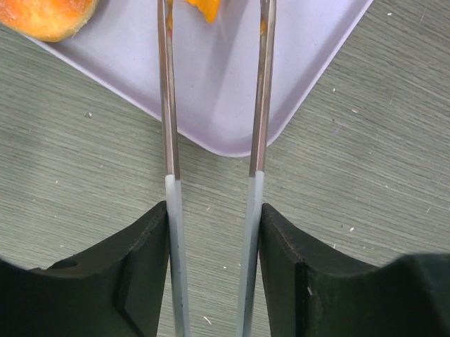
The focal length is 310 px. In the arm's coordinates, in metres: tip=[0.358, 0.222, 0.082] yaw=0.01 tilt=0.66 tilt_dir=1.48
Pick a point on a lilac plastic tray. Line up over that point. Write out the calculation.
Lilac plastic tray: pixel (216, 84)
Spot straight below the gripper: (206, 177)
Offset right in the picture ≈ 0.006 m
Offset up in the picture ≈ 0.063 m
Picture right, in the arm's axes = (cos(yaw), sin(yaw)) = (cos(0.01), sin(0.01)) = (1.000, 0.010)
Picture up, in the arm's axes = (-sin(yaw), cos(yaw)) = (-0.010, 1.000)
Move = offset right * picture right + offset up * picture up = 0.006 * (1.000, 0.010) + 0.063 * (-0.010, 1.000) = (0.005, 0.063) m
Target = tip + move = (0.358, 0.222) + (0.005, 0.063) = (0.363, 0.285) m
Distance to move = sqrt(0.005^2 + 0.063^2) = 0.063 m
Lined up before moving (within 0.02 m)? 0.063 >= 0.02, so no
